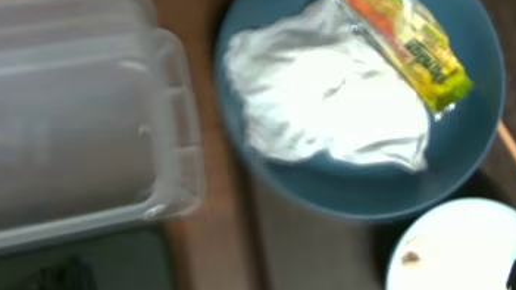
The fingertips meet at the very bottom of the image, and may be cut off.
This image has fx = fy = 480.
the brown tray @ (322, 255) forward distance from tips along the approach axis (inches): 7.9
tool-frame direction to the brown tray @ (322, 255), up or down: down
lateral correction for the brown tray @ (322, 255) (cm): 1.5 to the right
